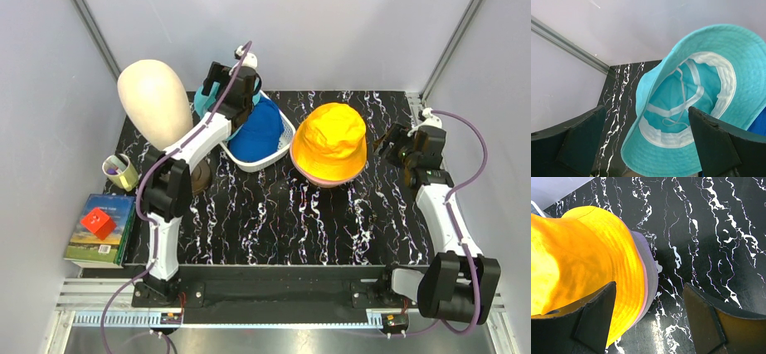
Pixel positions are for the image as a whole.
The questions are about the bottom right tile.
(1) depth of the brims located at (649, 287)
Answer in inches. Number only.
Solution: 9.2
